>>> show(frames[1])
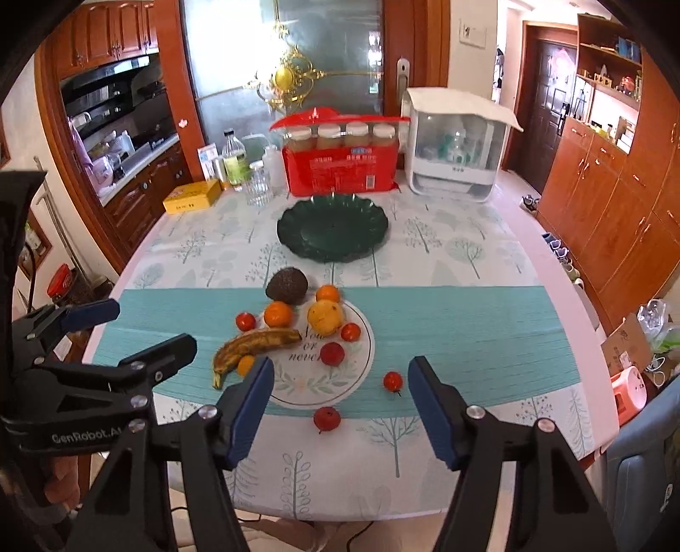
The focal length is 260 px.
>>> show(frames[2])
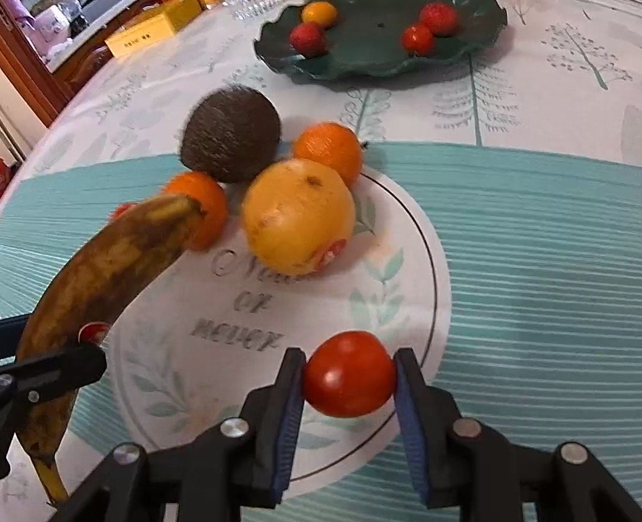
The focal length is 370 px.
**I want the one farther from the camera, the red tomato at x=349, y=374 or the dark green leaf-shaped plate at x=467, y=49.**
The dark green leaf-shaped plate

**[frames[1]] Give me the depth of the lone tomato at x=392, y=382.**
32.8 cm

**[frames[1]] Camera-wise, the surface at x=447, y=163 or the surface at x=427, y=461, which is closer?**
The surface at x=427, y=461

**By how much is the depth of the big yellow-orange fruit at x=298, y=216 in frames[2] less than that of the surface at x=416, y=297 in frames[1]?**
29.3 cm

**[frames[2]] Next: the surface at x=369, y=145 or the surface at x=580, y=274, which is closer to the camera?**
The surface at x=580, y=274

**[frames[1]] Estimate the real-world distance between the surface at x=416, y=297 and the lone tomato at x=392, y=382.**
17.1 cm

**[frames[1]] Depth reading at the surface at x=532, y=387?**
31.5 cm

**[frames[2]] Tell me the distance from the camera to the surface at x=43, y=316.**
11.9 cm

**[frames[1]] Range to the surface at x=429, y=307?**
42.7 cm

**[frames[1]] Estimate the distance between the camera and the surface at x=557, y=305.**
40.9 cm

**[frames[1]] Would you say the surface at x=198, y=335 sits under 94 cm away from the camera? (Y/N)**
Y

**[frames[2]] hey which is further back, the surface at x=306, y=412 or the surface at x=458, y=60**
The surface at x=458, y=60

